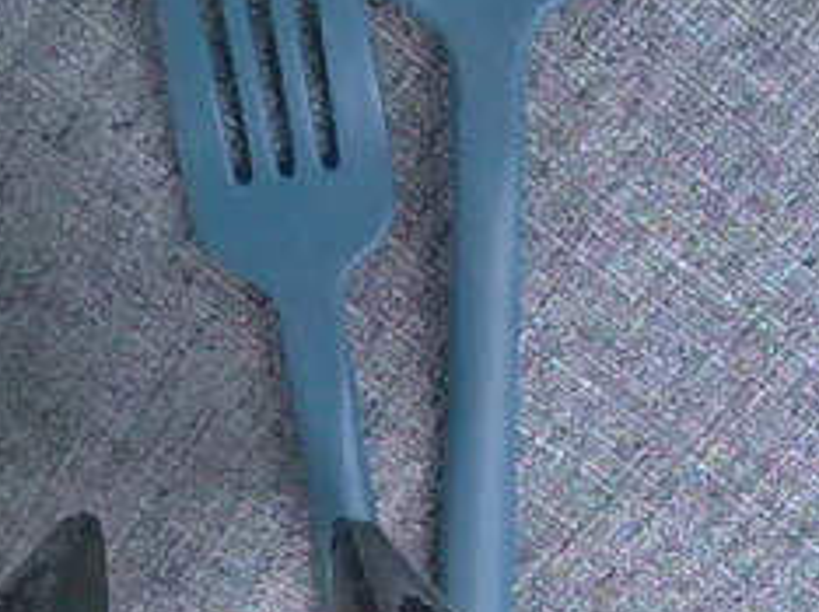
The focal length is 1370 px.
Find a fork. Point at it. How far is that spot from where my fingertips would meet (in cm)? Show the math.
Where the fingertips would meet: at (214, 554), depth: about 14.9 cm
Fork: at (288, 222), depth: about 14.9 cm
Forward = object depth - fingertip depth = 14.9 - 14.9 = 0.0 cm
Right of the fingertips: about 0.8 cm
Down from the fingertips: about -3.6 cm
Distance = sqrt(forward^2 + right^2 + down^2) = sqrt(0.0^2 + 0.8^2 + (-3.6)^2) = 3.7 cm
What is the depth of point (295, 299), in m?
0.152
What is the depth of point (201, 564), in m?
0.167
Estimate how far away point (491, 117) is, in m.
0.143
